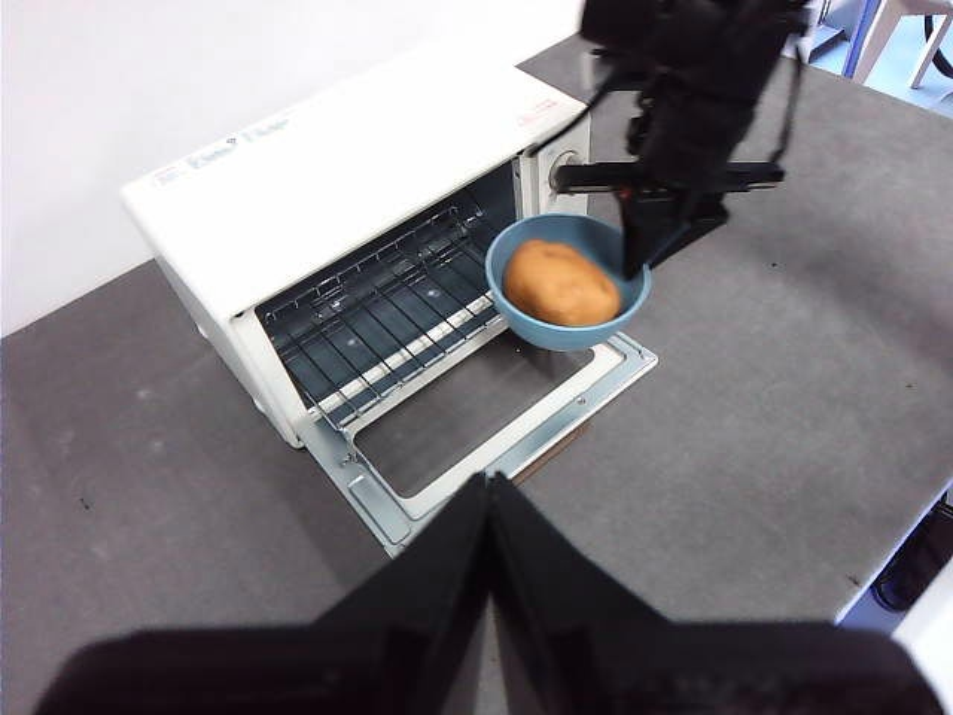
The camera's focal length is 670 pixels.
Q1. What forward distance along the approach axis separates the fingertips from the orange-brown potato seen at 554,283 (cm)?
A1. 41 centimetres ahead.

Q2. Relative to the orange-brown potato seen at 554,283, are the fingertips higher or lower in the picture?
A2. In the picture, the fingertips appear lower than the orange-brown potato seen at 554,283.

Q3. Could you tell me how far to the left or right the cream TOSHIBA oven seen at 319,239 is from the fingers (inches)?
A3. Estimate: 5 inches to the left.

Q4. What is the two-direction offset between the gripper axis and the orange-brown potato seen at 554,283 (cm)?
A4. It's 5 centimetres to the right and 6 centimetres down in the gripper's frame.

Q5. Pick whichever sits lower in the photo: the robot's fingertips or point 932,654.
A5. In the photo, point 932,654 appears lower than the robot's fingertips.

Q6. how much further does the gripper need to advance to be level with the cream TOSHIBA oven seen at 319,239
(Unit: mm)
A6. About 398 millimetres along the axis.

